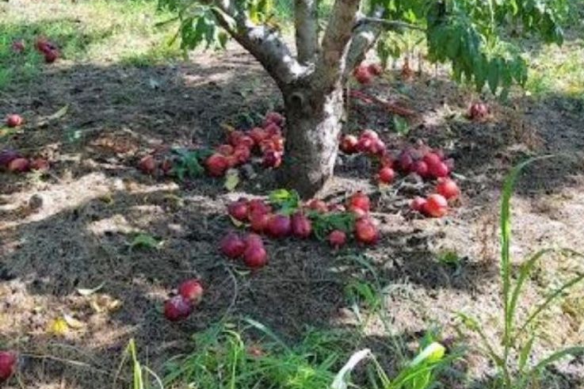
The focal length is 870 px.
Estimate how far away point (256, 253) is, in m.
3.15
